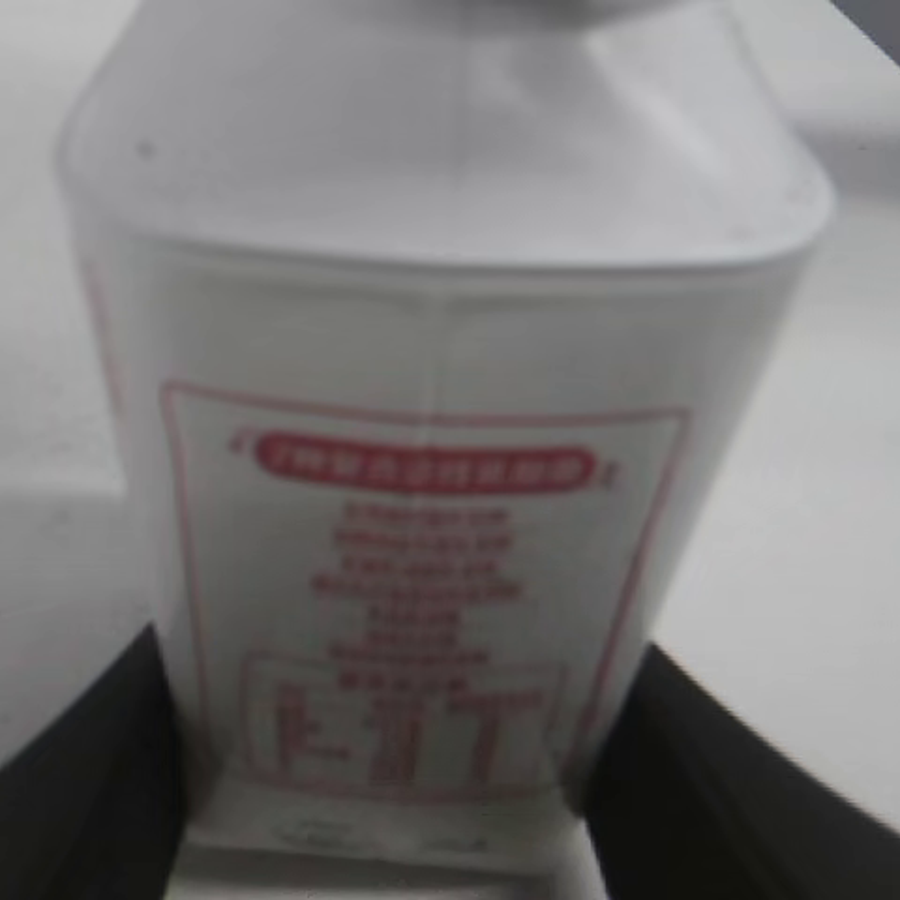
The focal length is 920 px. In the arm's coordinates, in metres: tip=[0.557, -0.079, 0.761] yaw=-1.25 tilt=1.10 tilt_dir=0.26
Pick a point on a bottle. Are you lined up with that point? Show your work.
Bottle: at (424, 375)
Spot straight below the gripper: (381, 703)
Error right in the image ≈ -0.005 m (as if seen from straight overhead; perspective puts the point's pixel right of the landing spot)
Error up in the image ≈ -0.006 m (as if seen from straight overhead; perspective puts the point's pixel above the landing spot)
Image right, in the arm's axes = (cos(yaw), sin(yaw)) = (cos(-1.25), sin(-1.25)) = (0.315, -0.949)
Image up, in the arm's axes = (-sin(yaw), cos(yaw)) = (0.949, 0.315)
Move = error right * image right + error up * image up = -0.005 * (0.315, -0.949) + (-0.006) * (0.949, 0.315) = (-0.007, 0.003) m
Target = tip + move = (0.557, -0.079) + (-0.007, 0.003) = (0.550, -0.076) m
Length of the move = sqrt((-0.007)^2 + 0.003^2) = 0.008 m
Lined up (within 0.02 m)? 0.008 < 0.02, so yes
